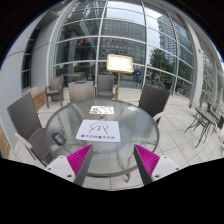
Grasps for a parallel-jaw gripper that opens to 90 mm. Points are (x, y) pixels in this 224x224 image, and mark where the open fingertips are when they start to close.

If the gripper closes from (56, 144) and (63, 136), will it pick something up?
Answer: Yes

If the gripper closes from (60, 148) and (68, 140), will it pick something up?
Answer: No

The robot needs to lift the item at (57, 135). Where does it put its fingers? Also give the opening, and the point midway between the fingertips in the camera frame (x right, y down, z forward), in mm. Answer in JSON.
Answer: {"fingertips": [[54, 142], [65, 137]], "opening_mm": 79, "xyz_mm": [-307, 166, 427]}

